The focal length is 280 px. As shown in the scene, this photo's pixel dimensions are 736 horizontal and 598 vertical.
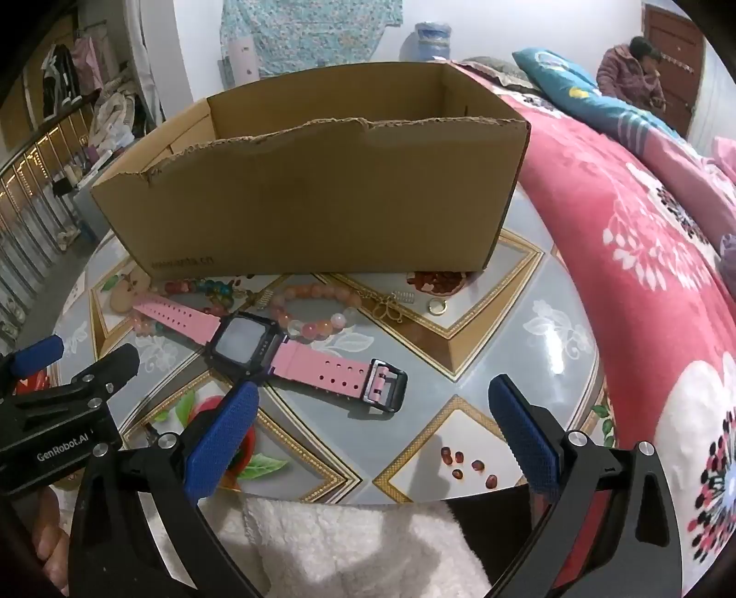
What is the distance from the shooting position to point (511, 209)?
0.223 m

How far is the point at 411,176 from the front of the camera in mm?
127

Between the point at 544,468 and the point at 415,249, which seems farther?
the point at 415,249

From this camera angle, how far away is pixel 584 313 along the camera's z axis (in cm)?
16.4

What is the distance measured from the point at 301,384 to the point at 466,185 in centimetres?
14.1

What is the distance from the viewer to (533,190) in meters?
0.244

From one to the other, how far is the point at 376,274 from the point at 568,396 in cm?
15.3

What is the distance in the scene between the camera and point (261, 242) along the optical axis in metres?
0.170

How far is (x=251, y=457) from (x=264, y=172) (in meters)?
0.153

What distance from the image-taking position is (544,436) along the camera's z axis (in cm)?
6.8

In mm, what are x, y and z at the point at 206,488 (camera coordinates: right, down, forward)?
(-51, 56, 60)

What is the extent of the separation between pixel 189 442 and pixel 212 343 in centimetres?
10.5

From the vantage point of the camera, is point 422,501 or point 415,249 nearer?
point 422,501

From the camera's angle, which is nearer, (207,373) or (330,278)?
(207,373)

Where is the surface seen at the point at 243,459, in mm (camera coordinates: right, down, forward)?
(-73, 86, 127)

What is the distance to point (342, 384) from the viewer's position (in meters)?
0.144

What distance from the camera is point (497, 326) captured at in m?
0.164
